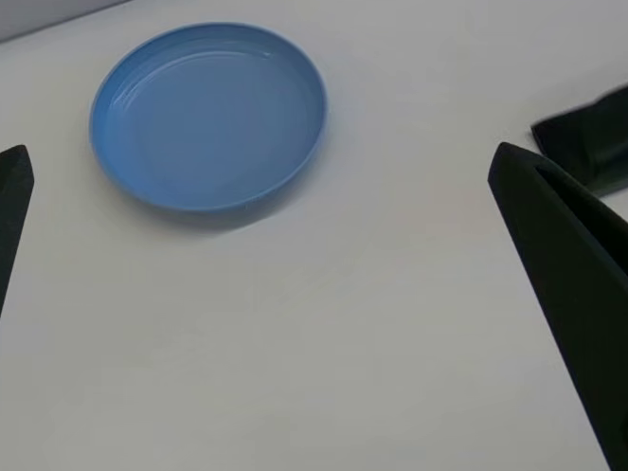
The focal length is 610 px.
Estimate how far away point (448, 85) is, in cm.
53.5
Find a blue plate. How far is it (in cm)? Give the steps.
Location: (211, 99)
Endpoints: (91, 117), (325, 117)
Apparent span = 325 - 91 = 234 px
Actual span ~ 19.9 cm
Distance = focal length * actual span / apparent span = 610 * 19.9 / 234 = 51.9 cm
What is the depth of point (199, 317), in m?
0.444
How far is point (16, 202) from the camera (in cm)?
11.1
